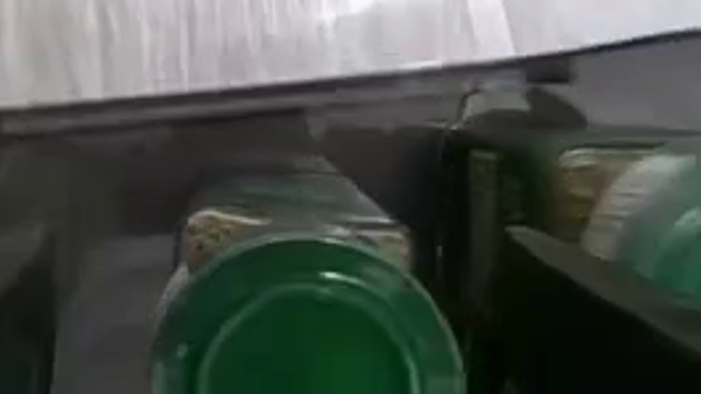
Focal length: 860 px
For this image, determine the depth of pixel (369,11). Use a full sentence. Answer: The depth of pixel (369,11) is 22.4 centimeters.
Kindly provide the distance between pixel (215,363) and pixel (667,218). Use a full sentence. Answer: A straight line from pixel (215,363) to pixel (667,218) would be 7.1 centimeters long.
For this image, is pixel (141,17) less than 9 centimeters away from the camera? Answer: no
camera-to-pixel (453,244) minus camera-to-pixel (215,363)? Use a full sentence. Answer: Relative to the camera, pixel (453,244) is deeper than pixel (215,363) by 13.0 centimeters.
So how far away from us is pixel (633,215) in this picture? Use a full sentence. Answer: From the viewpoint of this photo, pixel (633,215) is 12.7 centimeters away.
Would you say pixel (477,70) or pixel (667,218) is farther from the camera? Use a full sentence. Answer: Measured from the camera, the farther of pixel (477,70) and pixel (667,218) is pixel (477,70).
